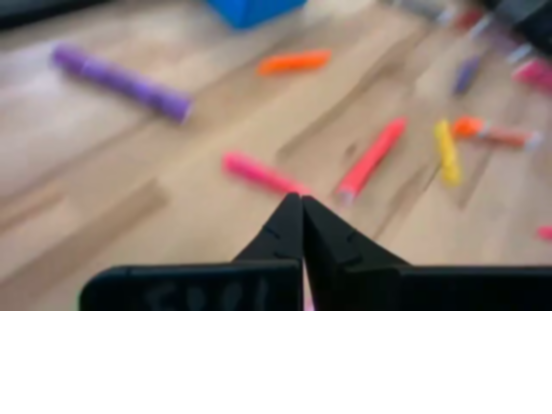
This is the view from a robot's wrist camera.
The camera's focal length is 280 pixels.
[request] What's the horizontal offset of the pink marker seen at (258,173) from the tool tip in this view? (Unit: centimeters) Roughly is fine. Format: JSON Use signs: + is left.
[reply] {"left_cm": 3}
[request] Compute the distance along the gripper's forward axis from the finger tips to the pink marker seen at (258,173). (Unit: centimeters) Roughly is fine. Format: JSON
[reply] {"result_cm": 12}
